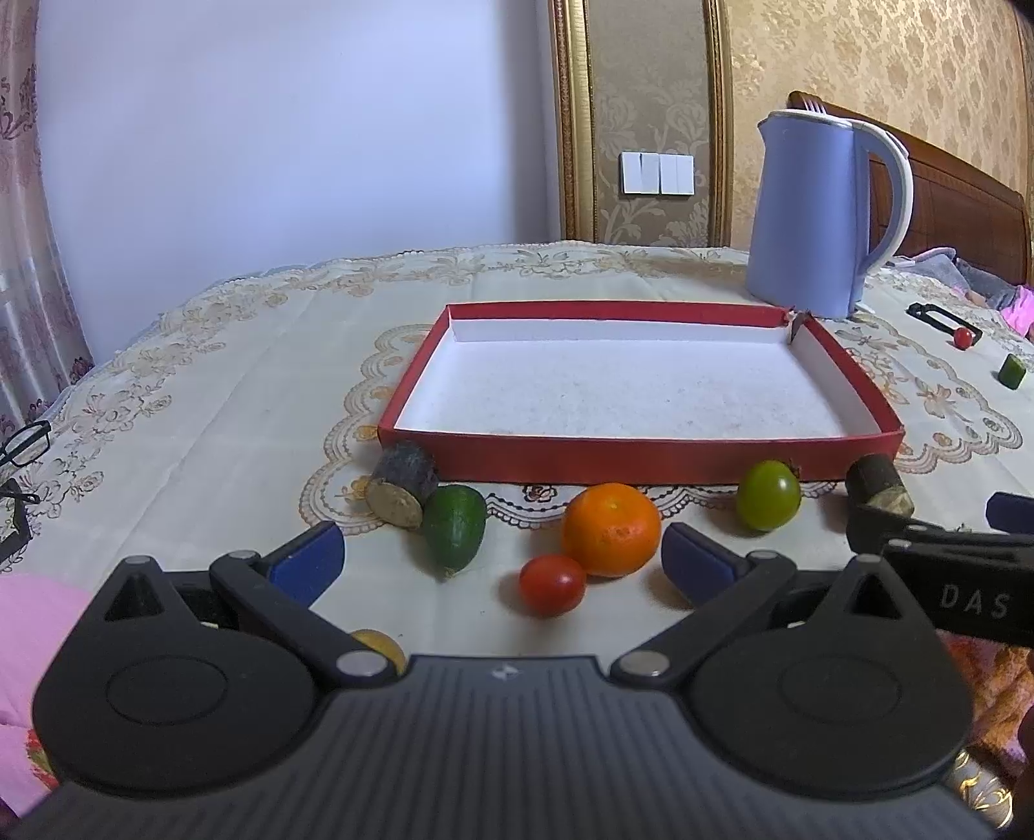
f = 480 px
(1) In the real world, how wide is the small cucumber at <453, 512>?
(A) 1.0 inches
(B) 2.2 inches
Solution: A
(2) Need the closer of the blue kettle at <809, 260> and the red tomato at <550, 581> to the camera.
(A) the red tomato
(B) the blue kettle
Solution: A
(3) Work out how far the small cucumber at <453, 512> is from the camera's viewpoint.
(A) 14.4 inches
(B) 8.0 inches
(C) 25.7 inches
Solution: B
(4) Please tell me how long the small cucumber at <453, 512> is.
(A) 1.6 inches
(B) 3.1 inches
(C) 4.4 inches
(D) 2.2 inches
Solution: A
